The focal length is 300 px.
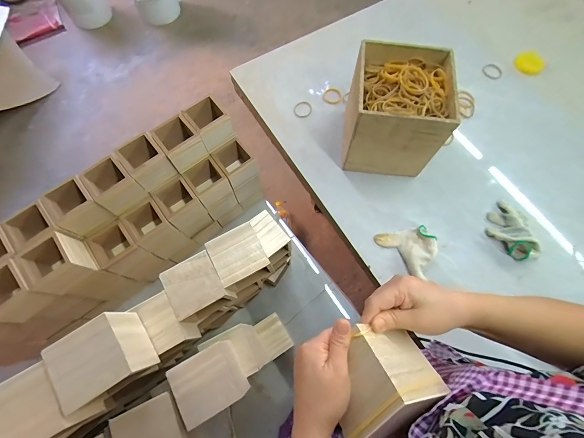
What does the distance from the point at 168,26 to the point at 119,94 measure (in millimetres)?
647

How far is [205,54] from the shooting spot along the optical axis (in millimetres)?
2102

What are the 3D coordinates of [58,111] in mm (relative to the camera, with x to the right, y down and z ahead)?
(-1475, -683, 1887)

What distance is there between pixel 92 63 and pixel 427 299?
8.405 feet

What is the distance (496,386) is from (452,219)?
60.0cm

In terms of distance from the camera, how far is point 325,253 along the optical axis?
5.180 ft

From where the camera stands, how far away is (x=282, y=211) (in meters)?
1.576

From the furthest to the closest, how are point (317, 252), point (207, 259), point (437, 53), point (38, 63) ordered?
point (38, 63) → point (317, 252) → point (437, 53) → point (207, 259)

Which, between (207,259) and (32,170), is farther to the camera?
(32,170)

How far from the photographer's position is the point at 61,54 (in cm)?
206.0

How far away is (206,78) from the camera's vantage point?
2035 mm

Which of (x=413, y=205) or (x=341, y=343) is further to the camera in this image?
(x=413, y=205)

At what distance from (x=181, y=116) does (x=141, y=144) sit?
11.9 cm

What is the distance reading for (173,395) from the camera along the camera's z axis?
45.0 centimetres

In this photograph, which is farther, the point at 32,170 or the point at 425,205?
the point at 32,170

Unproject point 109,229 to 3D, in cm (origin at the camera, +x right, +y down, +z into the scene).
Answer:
(-46.9, 2.6, 76.7)

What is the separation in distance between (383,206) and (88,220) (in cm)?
74.5

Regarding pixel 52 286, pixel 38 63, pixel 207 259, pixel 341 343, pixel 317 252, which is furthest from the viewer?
pixel 38 63

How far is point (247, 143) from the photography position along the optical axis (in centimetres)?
202.1

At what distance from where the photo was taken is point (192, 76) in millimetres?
2047

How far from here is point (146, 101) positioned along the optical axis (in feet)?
6.581

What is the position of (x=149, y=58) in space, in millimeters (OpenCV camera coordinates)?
(-995, -1123, 2089)

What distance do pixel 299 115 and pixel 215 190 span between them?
345 millimetres
